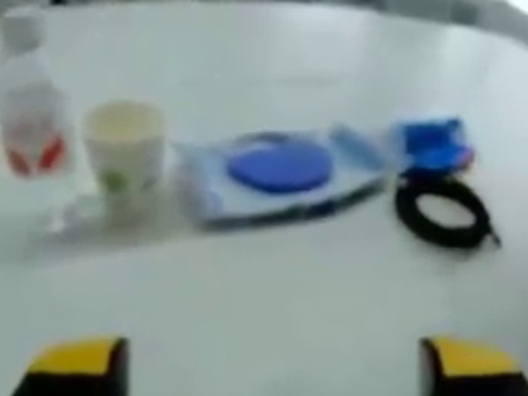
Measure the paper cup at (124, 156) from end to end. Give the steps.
True size ~ 9.3 cm
Endpoints: (124, 101), (124, 217)
Size in pixels = 217 - 101 = 116 px
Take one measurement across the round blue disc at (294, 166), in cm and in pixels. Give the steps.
True size ~ 10.2 cm
Endpoints: (228, 166), (332, 166)
Size in pixels = 332 - 228 = 104 px
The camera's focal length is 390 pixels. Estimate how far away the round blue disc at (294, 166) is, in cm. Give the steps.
Distance from the camera = focal length * true size / size in pixels = 390 * 10.2 / 104 = 38.2 cm
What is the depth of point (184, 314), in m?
0.240
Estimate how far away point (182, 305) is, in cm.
24.5
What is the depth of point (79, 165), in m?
0.346
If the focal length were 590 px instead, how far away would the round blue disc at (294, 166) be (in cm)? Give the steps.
Distance from the camera = focal length * true size / size in pixels = 590 * 10.2 / 104 = 57.9 cm
